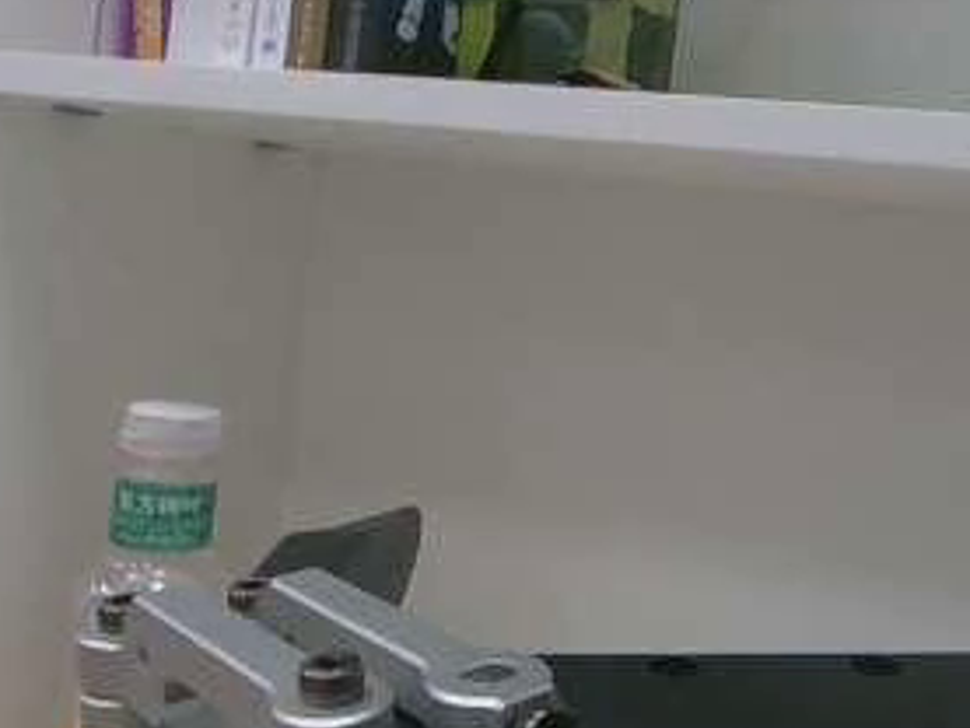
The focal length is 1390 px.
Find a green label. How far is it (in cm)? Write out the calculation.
Position in the image: (159, 516)
Endpoints: (115, 512), (213, 521)
Span in the image = √((213 − 115)² + (521 − 512)²) = 98 px
Real span ≈ 3.9 cm
Distance from the camera = focal length × real span ÷ span in the image = 1390 × 3.9 ÷ 98 = 55.3 cm
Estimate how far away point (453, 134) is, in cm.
52.9
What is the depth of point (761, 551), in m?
0.692
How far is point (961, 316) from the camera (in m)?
0.663
